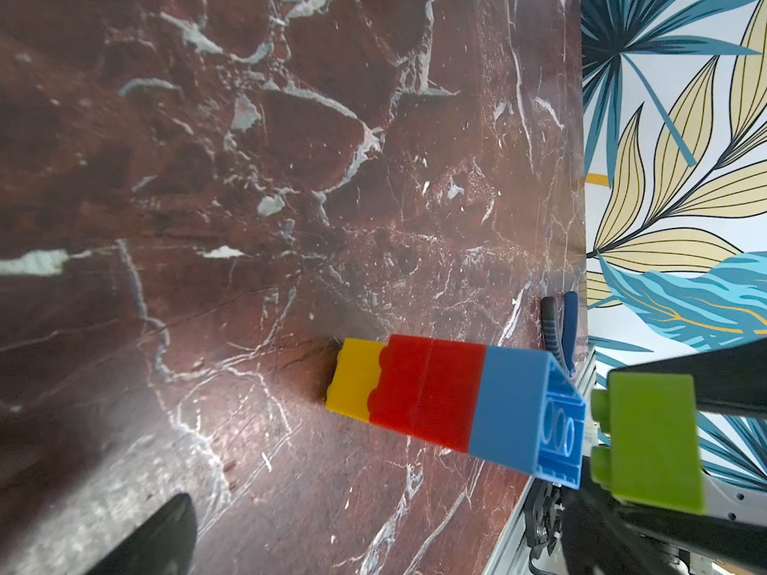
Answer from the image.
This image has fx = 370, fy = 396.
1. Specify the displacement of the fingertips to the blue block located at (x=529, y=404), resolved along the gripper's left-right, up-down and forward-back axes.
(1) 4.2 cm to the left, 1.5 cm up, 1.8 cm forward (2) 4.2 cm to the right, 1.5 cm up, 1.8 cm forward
2
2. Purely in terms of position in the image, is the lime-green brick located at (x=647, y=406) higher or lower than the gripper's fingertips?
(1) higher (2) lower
1
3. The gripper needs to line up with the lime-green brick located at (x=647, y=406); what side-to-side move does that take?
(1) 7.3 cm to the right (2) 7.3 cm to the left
1
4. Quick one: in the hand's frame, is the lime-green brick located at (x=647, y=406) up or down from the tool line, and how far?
1.7 cm up
